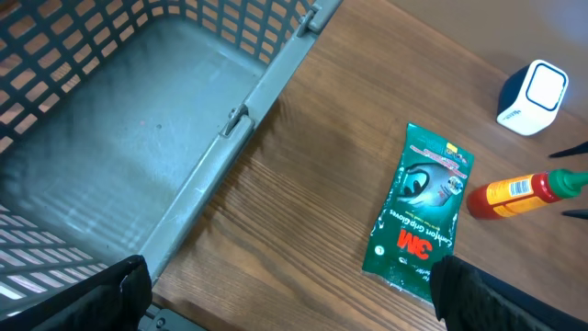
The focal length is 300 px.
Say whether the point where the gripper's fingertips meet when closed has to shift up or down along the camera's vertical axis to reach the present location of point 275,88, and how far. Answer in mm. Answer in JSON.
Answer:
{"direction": "up", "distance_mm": 85}

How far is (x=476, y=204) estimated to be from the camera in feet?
1.68

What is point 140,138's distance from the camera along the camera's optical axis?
16.52 inches

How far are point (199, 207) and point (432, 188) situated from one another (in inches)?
17.55

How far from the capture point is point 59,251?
313mm

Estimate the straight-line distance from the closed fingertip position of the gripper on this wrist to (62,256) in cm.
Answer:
31.6

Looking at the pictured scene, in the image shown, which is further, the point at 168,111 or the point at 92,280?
the point at 168,111

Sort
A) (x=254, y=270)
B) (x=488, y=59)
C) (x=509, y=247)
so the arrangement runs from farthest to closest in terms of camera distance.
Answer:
(x=488, y=59)
(x=509, y=247)
(x=254, y=270)

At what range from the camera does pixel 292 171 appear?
47.6 cm

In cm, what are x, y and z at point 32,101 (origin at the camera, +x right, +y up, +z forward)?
(-33.5, 8.3, 37.7)

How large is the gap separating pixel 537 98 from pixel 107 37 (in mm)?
759

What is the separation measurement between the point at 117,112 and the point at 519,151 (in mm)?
746

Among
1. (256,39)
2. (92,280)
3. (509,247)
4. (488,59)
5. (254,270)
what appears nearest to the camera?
(92,280)

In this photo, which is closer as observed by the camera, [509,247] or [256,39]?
[256,39]

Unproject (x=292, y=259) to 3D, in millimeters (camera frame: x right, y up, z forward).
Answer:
(-4, -134, 429)

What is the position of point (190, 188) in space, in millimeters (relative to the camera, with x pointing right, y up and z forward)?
(-54, -11, 154)

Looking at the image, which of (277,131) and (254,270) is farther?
(277,131)

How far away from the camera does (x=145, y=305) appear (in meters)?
0.09

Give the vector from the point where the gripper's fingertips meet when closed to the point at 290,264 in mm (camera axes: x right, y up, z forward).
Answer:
(-5, -106, 331)

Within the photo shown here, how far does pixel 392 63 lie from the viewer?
24.01 inches

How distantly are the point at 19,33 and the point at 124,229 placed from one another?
0.25 meters

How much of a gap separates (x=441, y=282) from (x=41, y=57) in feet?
1.51

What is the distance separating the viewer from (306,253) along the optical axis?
0.44m

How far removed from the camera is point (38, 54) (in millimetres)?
343

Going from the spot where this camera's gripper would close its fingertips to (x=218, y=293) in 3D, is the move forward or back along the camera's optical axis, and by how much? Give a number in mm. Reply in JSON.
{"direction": "forward", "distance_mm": 296}

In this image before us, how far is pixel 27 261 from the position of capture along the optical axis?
0.24 meters

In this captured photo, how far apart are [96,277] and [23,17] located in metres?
0.37
